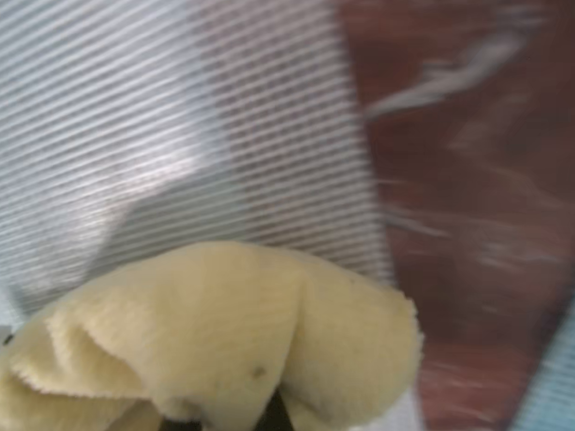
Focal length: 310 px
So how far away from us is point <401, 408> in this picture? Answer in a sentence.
Point <401, 408> lies at roughly 117 mm from the camera.
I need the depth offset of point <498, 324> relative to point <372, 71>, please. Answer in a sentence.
The distance from the camera to point <498, 324> exceeds that to point <372, 71> by 28 mm.
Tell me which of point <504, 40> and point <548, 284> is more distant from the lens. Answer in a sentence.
From the camera's viewpoint, the farther of point <504, 40> and point <548, 284> is point <548, 284>.
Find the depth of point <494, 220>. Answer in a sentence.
Along the camera's viewing axis, point <494, 220> is 92 mm out.
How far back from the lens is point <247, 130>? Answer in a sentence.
Measured from the camera, point <247, 130> is 80 mm away.
